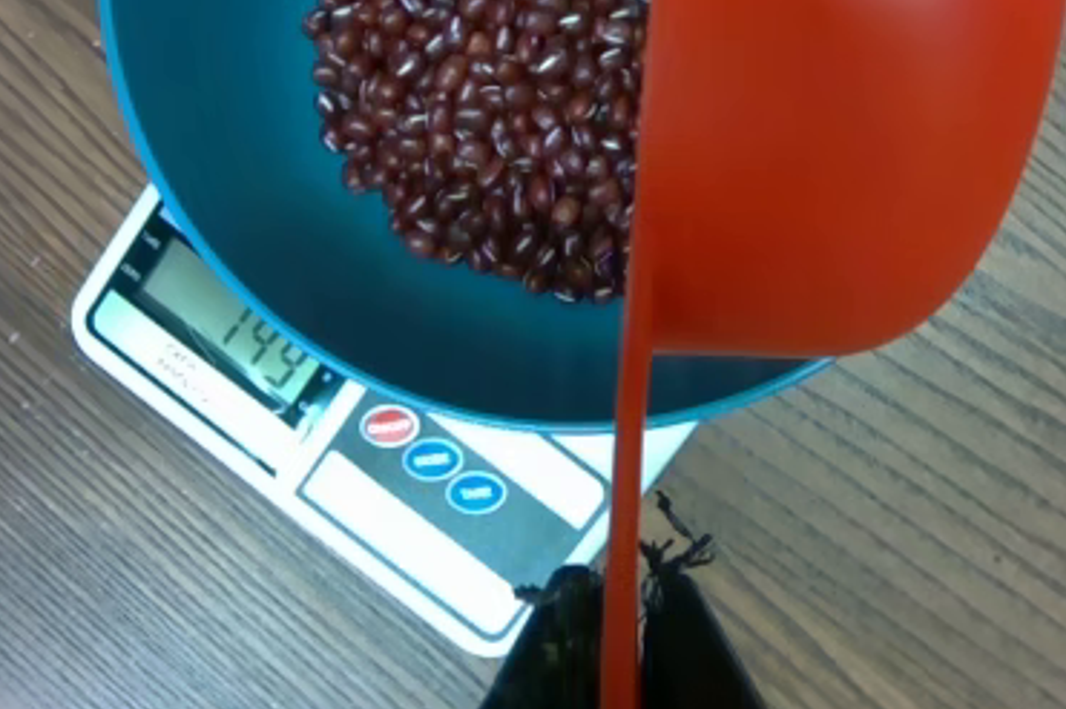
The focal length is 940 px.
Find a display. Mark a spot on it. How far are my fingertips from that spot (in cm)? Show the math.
Where the fingertips would meet: at (642, 619), depth ≈ 9.5 cm
Display: at (239, 340), depth ≈ 24.7 cm
Forward = object depth − fingertip depth = 24.7 − 9.5 = 15.2 cm
Right of the fingertips ≈ -10.7 cm
Down from the fingertips ≈ -1.8 cm
Straight-line distance = √(forward² + right² + down²) = √(15.2² + (-10.7)² + (-1.8)²) = 18.7 cm
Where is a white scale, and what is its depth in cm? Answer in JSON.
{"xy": [458, 506], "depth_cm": 24.3}
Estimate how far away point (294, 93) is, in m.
0.203
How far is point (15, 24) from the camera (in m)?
0.266
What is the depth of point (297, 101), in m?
0.203
